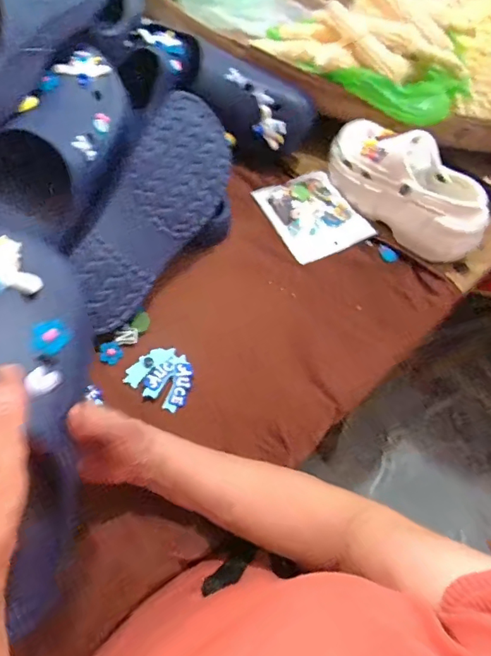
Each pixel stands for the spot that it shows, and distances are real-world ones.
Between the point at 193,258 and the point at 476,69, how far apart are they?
0.603 m

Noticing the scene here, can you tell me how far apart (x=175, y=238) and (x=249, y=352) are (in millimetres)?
160

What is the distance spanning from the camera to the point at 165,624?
400 millimetres

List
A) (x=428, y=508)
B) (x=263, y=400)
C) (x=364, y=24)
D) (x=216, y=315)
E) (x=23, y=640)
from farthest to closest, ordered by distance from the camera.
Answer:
(x=428, y=508) → (x=364, y=24) → (x=216, y=315) → (x=263, y=400) → (x=23, y=640)

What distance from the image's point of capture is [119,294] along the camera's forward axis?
1.759ft

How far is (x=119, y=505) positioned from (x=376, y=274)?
41.5 cm

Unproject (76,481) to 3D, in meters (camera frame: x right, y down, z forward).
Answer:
(-0.152, 0.135, 0.443)

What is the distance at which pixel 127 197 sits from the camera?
54.0 cm

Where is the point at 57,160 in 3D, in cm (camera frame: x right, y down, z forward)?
(-19.1, -16.9, 48.1)

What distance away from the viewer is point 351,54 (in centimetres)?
70.4

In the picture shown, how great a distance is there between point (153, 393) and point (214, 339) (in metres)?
0.101

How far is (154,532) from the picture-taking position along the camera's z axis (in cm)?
45.7

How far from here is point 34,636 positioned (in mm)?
399

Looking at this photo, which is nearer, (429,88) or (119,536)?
(119,536)

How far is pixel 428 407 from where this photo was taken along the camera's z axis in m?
1.201

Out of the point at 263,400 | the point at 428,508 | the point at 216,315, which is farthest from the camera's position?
the point at 428,508

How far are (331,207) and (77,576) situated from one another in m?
0.532

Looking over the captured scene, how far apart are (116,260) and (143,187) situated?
0.092 meters

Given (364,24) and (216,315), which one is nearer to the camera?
(216,315)

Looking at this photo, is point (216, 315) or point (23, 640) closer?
point (23, 640)

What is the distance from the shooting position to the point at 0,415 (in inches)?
11.48

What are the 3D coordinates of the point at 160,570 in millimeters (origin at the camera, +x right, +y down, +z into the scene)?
(-76, 215, 453)

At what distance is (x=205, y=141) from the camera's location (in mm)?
583
